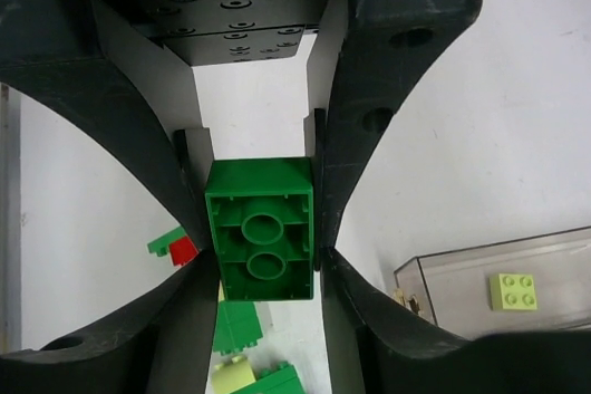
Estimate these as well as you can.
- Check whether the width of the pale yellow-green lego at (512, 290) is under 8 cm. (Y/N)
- Y
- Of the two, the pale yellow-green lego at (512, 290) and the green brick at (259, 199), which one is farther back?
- the pale yellow-green lego
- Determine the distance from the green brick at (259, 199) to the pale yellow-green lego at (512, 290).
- 33.9 cm
